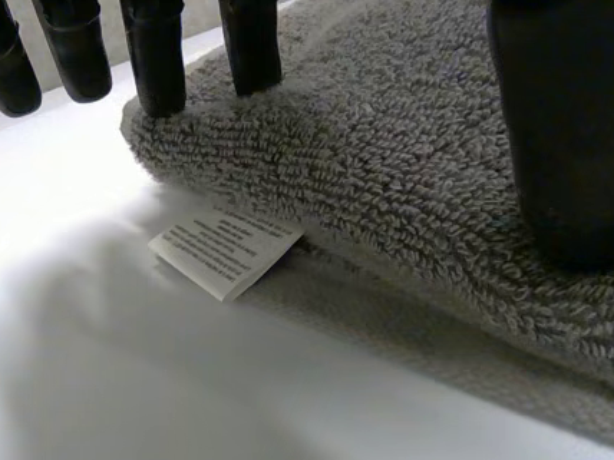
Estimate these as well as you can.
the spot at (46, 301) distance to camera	0.265 meters
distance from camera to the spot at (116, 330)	0.239 meters
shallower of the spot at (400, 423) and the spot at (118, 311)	the spot at (400, 423)
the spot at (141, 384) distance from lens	0.210 meters
